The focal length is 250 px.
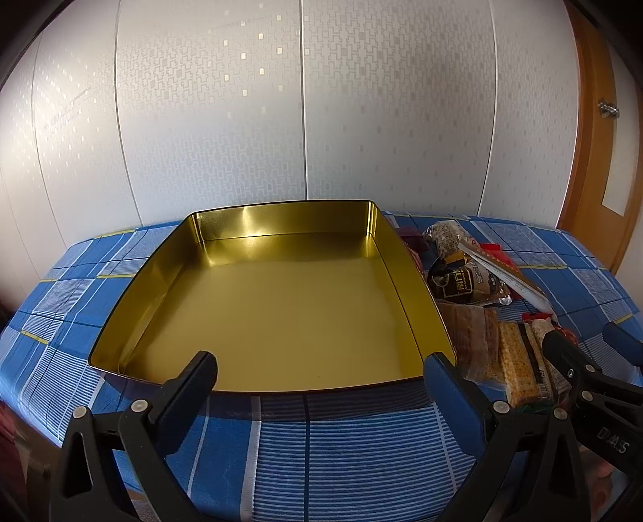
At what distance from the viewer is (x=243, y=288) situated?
0.268 meters

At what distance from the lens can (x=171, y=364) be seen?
0.609 feet

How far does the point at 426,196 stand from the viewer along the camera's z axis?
458 millimetres

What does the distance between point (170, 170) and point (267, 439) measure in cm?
49.2

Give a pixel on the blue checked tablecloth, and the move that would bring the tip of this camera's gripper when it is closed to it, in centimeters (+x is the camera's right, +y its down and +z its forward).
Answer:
(342, 449), offset (1.5, 7.8, 0.5)

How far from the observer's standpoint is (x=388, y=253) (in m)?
0.282

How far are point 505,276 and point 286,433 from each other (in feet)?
0.912

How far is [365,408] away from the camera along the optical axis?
14.3 centimetres

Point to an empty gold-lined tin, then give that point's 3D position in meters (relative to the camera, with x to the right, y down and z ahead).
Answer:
(281, 304), at (-0.040, 0.026, 0.248)

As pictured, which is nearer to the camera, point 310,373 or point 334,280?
point 310,373

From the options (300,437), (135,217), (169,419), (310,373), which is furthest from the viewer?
(135,217)

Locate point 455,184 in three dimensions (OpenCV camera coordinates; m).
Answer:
(0.287, -0.202, 0.439)

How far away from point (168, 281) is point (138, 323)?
8.1 cm

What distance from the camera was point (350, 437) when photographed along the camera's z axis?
14.3 centimetres

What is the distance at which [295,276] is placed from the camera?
28.6cm

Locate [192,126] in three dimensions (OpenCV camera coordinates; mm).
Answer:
(-237, -284, 347)

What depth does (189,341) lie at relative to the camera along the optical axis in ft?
0.681

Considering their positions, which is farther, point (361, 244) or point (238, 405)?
point (361, 244)

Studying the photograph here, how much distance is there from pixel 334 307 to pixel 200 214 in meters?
0.247
